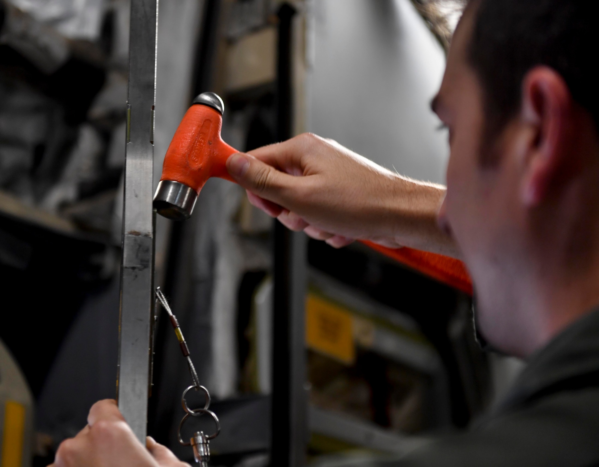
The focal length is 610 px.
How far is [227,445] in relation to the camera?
1.40 meters

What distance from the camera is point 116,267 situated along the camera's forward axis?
1613 millimetres

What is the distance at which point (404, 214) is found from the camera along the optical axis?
2.82 feet

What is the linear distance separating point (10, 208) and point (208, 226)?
1.55ft

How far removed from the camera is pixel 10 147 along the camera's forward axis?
5.18 ft

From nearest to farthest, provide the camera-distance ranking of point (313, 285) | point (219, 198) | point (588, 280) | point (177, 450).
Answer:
point (588, 280) < point (177, 450) < point (219, 198) < point (313, 285)

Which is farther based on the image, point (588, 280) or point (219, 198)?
point (219, 198)

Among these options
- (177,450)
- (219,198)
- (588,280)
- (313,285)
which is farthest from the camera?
(313,285)

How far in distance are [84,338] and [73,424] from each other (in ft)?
0.74

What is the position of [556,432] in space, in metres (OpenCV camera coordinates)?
(0.14, 0.11, 0.34)

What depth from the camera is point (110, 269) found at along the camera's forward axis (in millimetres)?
1595

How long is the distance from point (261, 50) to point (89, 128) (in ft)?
1.72

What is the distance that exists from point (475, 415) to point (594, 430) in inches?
86.9

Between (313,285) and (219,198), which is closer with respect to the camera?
(219,198)

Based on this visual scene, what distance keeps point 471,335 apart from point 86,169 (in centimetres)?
166

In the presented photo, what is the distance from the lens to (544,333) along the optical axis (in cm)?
46

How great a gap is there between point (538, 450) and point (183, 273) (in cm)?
125

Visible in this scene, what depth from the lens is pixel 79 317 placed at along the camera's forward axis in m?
1.61

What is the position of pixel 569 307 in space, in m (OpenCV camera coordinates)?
(0.20, 0.05, 0.44)

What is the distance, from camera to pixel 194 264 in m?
1.54

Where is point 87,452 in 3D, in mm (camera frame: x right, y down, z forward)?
(-177, 182, 506)

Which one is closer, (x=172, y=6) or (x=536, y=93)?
(x=536, y=93)

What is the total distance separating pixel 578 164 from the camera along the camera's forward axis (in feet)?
1.46
